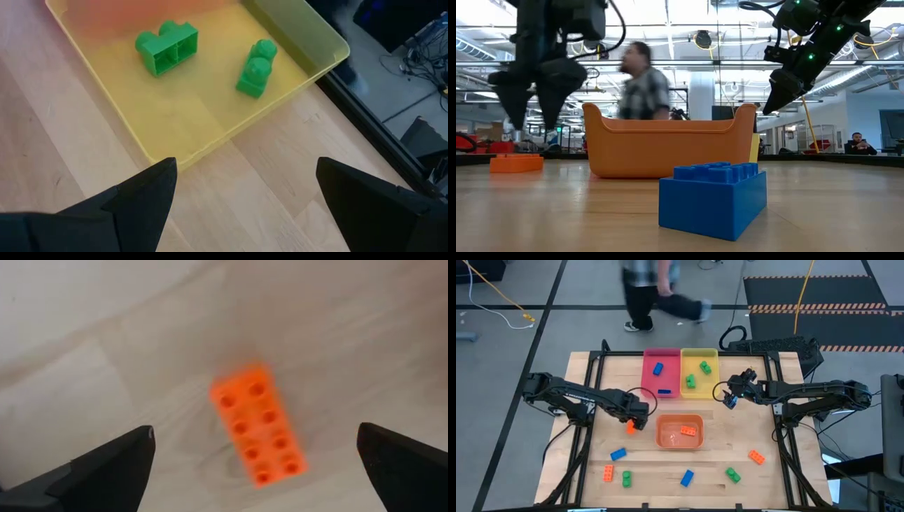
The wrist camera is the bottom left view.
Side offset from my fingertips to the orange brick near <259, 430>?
right by 0.2in
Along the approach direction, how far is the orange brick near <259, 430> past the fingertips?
roughly 1.5in
